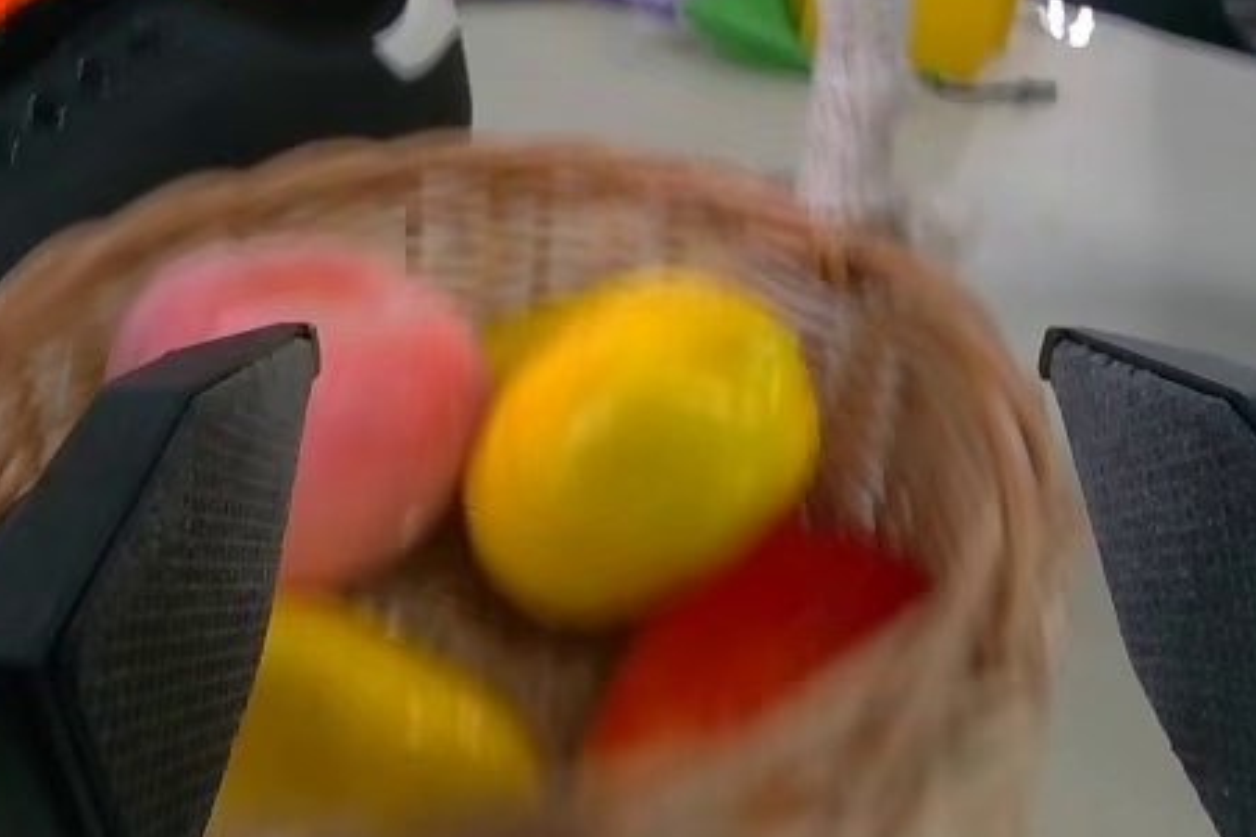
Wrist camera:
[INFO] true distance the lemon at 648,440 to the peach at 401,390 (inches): 2.0
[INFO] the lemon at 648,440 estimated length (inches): 2.8
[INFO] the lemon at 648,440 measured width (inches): 2.0
